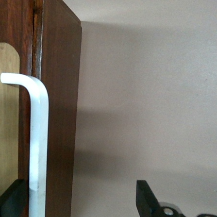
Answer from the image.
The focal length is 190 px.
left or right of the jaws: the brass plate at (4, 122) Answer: For the brass plate at (4, 122), it's left.
